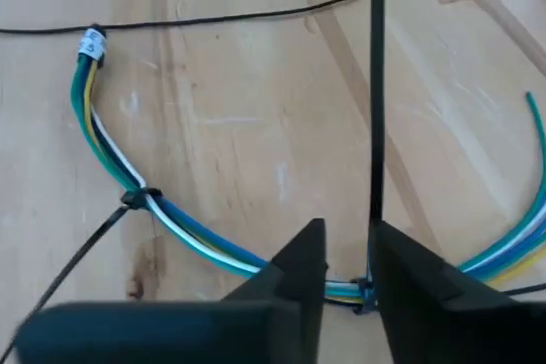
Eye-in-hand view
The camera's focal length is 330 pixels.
| the thin black ziptie located at (376, 111) lateral position vs fingertips | right: 0.02 m |
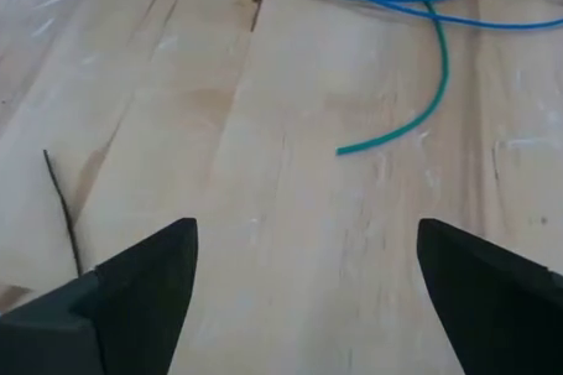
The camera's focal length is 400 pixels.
| the thin black ziptie located at (67, 218) lateral position vs fingertips | left: 0.09 m |
